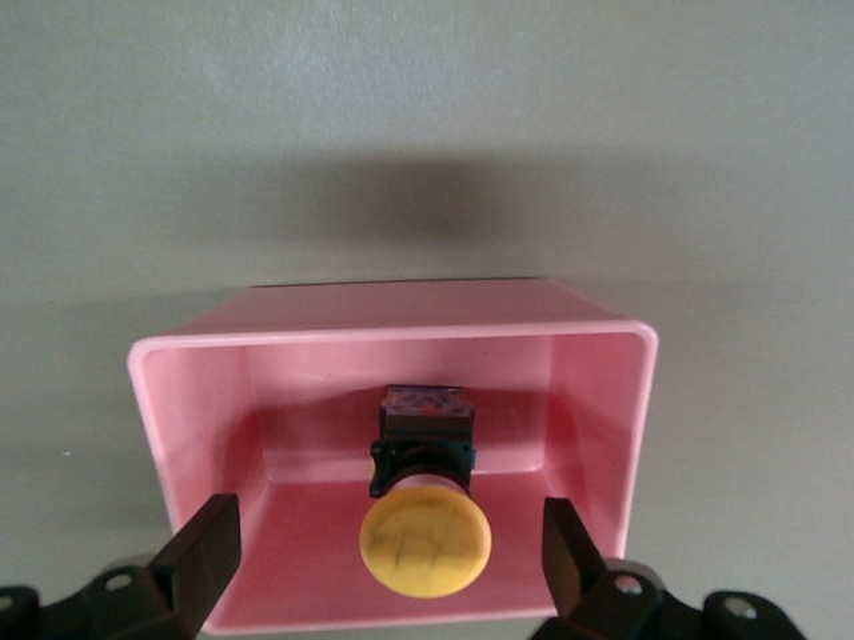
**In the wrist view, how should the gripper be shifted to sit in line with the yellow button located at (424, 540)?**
right 0.4 inches and down 0.1 inches

